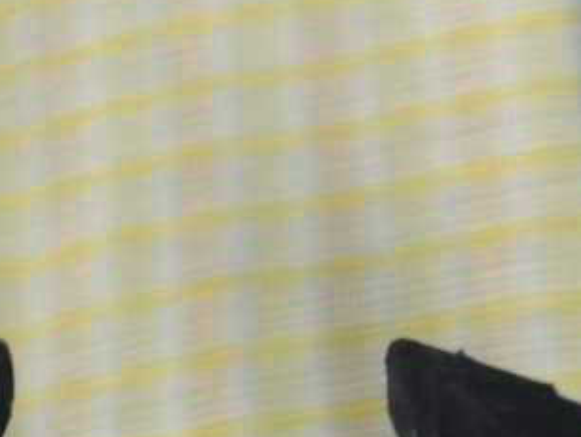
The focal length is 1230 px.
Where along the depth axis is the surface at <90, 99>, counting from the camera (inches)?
9.7 inches.
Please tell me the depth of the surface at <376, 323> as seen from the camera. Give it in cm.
22.7 centimeters.
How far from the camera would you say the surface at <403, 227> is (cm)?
23.2 centimeters.
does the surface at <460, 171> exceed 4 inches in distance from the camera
Yes.
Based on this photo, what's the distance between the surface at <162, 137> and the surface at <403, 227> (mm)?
50 millimeters.
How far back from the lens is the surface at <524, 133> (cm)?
23.4 centimeters.
